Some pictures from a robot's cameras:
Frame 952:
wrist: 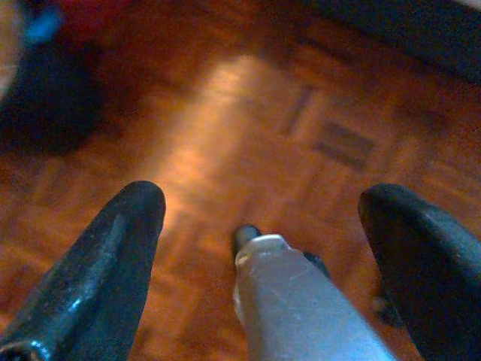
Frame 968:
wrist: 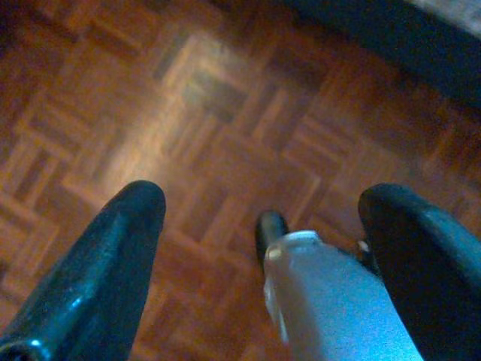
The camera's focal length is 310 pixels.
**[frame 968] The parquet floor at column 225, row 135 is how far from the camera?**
I'd estimate 0.642 metres.

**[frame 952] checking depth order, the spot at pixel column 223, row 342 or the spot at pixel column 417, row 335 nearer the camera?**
The spot at pixel column 417, row 335, I think.

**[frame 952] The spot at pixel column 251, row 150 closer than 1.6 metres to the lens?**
Yes.

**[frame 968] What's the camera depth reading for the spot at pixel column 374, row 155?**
Roughly 0.641 metres.

